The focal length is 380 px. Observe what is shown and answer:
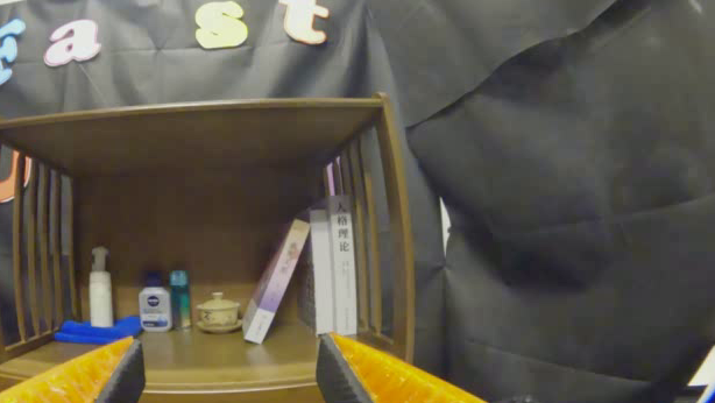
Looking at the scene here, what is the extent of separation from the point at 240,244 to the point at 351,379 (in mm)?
667

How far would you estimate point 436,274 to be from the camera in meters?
1.163

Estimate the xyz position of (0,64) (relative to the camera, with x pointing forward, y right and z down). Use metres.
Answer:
(0.806, -1.247, -0.603)

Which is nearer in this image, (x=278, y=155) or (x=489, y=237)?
(x=278, y=155)

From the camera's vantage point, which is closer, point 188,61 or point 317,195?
point 317,195

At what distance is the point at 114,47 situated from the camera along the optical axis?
1042 mm

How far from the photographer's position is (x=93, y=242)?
62.7 cm

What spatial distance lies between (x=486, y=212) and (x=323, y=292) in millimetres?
561

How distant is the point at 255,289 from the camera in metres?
0.692

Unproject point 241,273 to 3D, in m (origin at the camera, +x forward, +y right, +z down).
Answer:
(0.730, -0.231, 0.170)

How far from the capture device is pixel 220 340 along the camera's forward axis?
580 mm

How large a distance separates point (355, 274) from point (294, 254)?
0.365 ft

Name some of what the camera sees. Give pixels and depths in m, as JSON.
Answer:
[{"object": "white pump bottle", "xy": [101, 292], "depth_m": 0.575}, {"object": "wooden cabinet", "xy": [189, 348], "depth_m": 0.519}, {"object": "lidded cup", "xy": [217, 311], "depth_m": 0.628}]

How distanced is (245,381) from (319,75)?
1203 millimetres

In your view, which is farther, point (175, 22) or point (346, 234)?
point (175, 22)

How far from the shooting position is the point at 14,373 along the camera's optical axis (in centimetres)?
27.2

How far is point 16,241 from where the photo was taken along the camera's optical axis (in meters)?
0.372

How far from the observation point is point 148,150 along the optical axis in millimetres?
543
